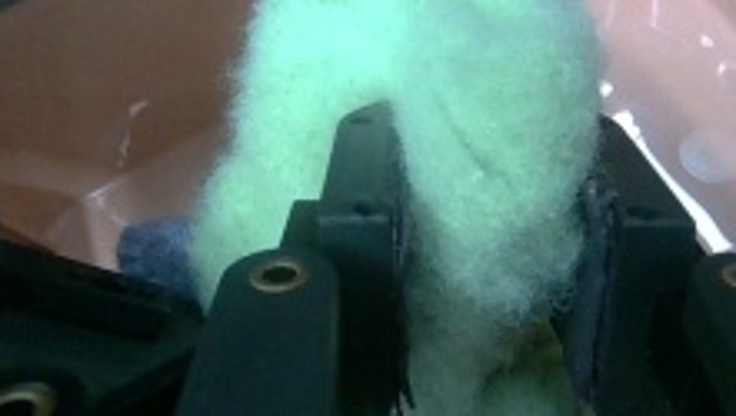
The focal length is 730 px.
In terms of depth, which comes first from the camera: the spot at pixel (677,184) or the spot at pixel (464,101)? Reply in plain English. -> The spot at pixel (464,101) is closer to the camera.
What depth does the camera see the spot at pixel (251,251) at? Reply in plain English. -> The depth is 9.9 centimeters.
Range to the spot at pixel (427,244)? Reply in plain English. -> 8.8 centimeters, roughly.
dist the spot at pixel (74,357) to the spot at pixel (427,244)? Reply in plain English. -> It's about 4.3 centimeters.
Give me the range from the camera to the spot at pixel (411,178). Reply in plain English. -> 8.9 centimeters or so.
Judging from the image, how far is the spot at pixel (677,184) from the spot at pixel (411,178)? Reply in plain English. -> About 13.2 centimeters apart.
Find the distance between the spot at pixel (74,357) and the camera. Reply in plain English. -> I'd estimate 8.8 centimeters.
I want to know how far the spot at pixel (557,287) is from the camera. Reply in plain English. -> It's about 8.6 centimeters away.
